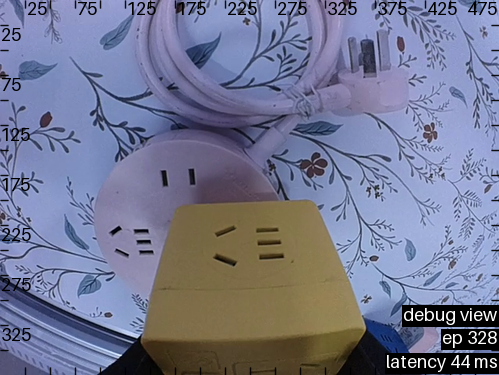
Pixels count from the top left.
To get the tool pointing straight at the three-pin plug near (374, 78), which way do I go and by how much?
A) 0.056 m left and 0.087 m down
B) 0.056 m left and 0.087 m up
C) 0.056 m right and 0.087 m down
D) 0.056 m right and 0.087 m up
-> D) 0.056 m right and 0.087 m up
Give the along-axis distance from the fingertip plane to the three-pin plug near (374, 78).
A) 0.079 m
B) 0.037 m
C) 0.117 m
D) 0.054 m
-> D) 0.054 m
